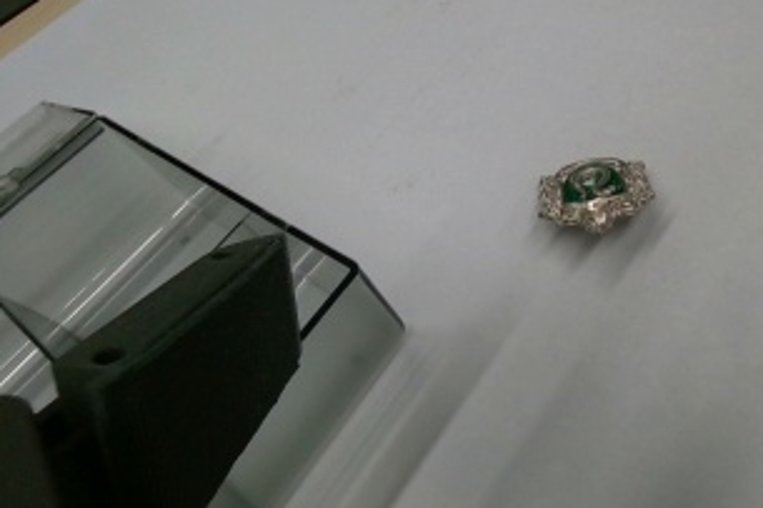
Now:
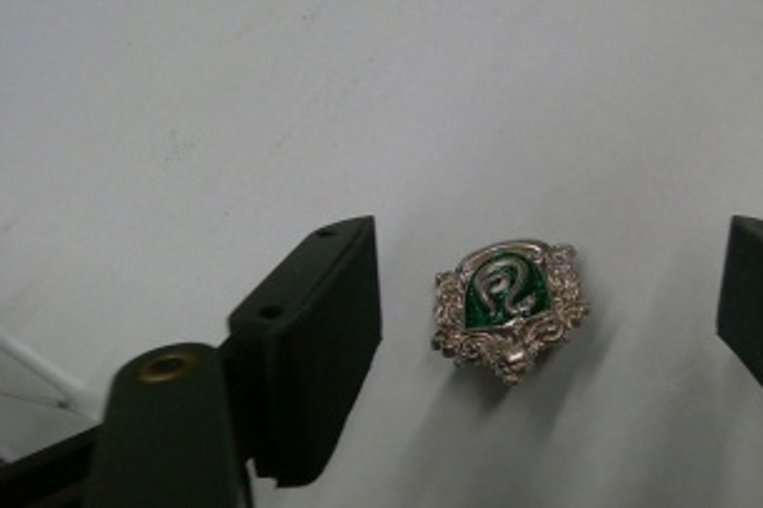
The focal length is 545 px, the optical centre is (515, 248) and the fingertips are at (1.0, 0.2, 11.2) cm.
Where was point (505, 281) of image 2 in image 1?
[593, 179]
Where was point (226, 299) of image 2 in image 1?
[382, 189]
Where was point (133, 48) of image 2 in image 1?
[307, 21]
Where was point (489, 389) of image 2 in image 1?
[577, 244]
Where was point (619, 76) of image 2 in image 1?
[685, 53]
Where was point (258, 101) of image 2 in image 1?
[405, 60]
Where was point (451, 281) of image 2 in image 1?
[552, 180]
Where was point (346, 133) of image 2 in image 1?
[473, 85]
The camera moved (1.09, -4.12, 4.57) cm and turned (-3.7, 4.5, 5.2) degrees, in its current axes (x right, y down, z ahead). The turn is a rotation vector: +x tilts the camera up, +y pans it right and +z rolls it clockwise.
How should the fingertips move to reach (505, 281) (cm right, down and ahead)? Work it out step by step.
Match in image 1: (593, 179)
Lens distortion: small
With the camera's turn undone = (593, 179) rotated by (3.7, -4.5, -5.2) degrees = (542, 139)
Disparity in y = 139 - 281 = -142 px
Pixels from centre = 139 - 248 = -109 px
Depth = (focal length * move down - pixels from centre * move ahead) / disparity = (545 * (-4.12) - (-109) * 4.57) / (-142) = (-2245.4 - (-498.13)) / (-142) = -1747.27 / (-142) = 12.3 cm
Right of the camera = (x - centre x) * depth / focal length = (505 - 515) * 12.3 / 545 = -0.2 cm
Down from the camera = (y - centre y) * depth / focal length = (281 - 248) * 12.3 / 545 = 0.7 cm
From the fingertips = (right, down, depth) - fingertips = (-0.2, 0.7, 12.3) - (1.0, 0.2, 11.2) = (-1.2, 0.5, 1.1) cm
Between the fingers? maybe
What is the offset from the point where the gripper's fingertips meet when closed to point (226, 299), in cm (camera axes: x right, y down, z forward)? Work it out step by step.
Match in image 1: (382, 189)
Lens distortion: small
With the camera's turn undone = (382, 189) rotated by (3.7, -4.5, -5.2) degrees = (328, 166)
Disparity in y = 166 - 299 = -133 px
Pixels from centre = 166 - 248 = -82 px
Depth = (focal length * move down - pixels from centre * move ahead) / disparity = (545 * (-4.12) - (-82) * 4.57) / (-133) = (-2245.4 - (-374.74)) / (-133) = -1870.66 / (-133) = 14.1 cm
Right of the camera = (x - centre x) * depth / focal length = (226 - 515) * 14.1 / 545 = -7.5 cm
Down from the camera = (y - centre y) * depth / focal length = (299 - 248) * 14.1 / 545 = 1.3 cm
From the fingertips = (right, down, depth) - fingertips = (-7.5, 1.3, 14.1) - (1.0, 0.2, 11.2) = (-8.5, 1.1, 2.9) cm
Between the fingers? no
